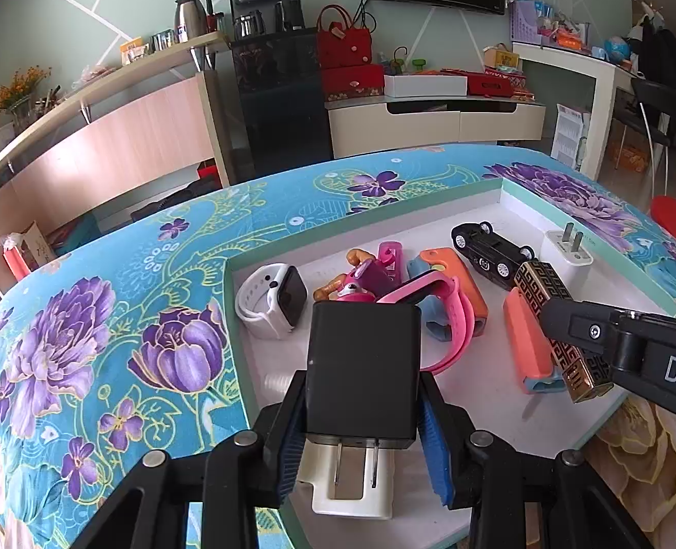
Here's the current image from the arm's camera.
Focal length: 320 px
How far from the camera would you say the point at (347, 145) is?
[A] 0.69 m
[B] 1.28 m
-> B
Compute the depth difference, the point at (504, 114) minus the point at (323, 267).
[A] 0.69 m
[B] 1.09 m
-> B
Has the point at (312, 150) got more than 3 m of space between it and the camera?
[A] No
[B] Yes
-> A
